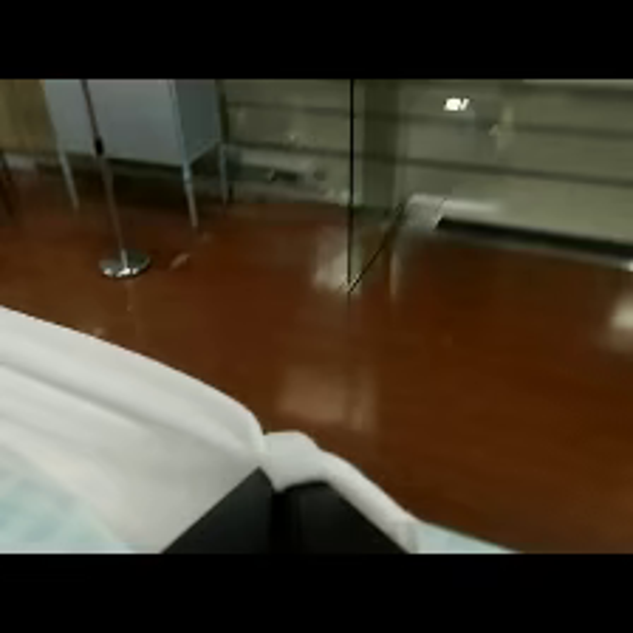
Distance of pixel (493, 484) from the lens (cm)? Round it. 86 cm.
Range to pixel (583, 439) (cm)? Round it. 90 cm.
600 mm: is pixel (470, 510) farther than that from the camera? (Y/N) Y.
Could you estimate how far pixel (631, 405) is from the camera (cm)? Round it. 95 cm.
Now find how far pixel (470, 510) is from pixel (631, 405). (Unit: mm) 319 mm.
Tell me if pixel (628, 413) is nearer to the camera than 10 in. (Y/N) N.
